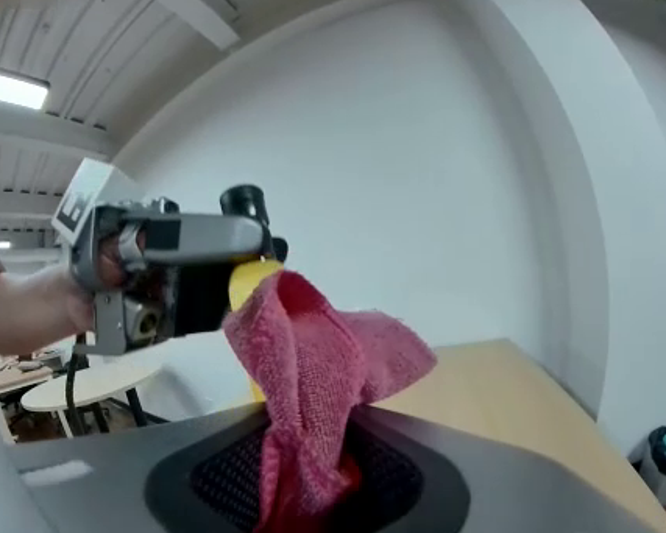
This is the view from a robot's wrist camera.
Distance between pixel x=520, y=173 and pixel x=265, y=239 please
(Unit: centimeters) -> about 112 centimeters
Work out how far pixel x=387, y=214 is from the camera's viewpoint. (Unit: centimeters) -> about 99 centimeters
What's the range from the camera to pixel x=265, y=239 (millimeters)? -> about 134 millimeters
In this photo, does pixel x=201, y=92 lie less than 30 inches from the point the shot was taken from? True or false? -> false
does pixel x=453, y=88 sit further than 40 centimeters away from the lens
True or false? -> true
